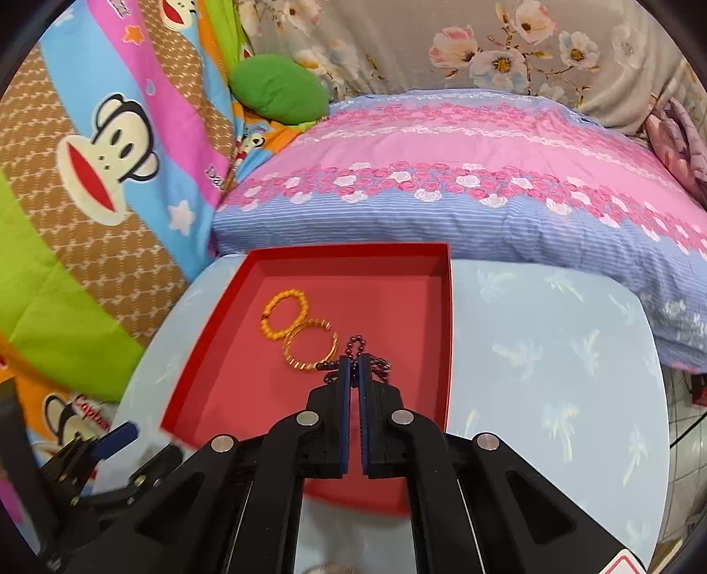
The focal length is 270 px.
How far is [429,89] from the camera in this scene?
0.765 meters

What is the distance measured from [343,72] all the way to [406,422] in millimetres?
1121

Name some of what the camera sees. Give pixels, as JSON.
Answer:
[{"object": "dark bead chain", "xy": [358, 342]}, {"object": "orange bead bracelet", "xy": [283, 314]}, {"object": "gold chain bangle", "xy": [312, 345]}, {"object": "red tray", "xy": [446, 309]}]

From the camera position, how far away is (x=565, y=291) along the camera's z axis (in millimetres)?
239

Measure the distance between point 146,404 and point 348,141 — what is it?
62.4cm

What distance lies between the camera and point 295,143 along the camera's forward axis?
62.7cm

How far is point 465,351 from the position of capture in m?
0.231

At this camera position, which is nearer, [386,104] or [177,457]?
[177,457]

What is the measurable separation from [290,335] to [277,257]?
10.2 cm

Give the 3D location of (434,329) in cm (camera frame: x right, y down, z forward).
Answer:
(7.7, 3.1, 25.4)

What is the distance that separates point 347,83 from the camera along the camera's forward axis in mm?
815

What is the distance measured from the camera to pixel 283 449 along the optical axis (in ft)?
0.203

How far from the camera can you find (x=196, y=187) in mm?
411

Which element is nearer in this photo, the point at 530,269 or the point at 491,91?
the point at 530,269

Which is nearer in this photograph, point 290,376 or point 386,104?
point 290,376

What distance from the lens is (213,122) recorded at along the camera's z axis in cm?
46.8

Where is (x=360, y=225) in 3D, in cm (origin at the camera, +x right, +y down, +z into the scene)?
(0.8, -9.7, 36.1)

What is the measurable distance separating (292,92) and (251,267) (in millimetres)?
658
